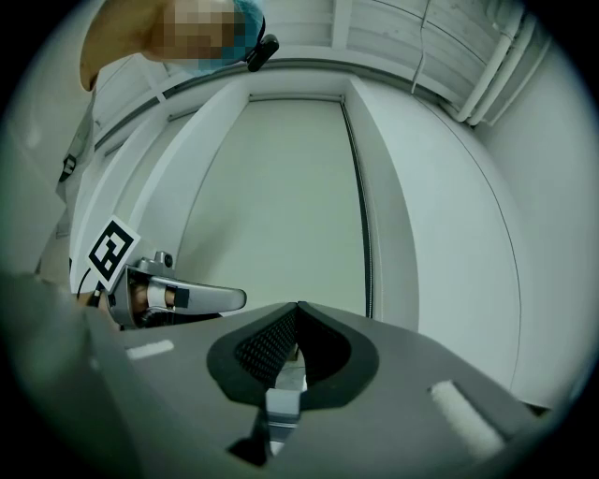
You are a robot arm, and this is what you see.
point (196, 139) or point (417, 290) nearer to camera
Point (417, 290)
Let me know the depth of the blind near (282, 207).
Roughly 54.1 cm
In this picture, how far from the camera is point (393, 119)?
Roughly 45.5 cm
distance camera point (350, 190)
Roughly 57.6 cm
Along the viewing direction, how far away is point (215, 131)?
Roughly 61.3 cm
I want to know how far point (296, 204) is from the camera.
Roughly 54.6 cm
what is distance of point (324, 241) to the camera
Roughly 50.0 cm
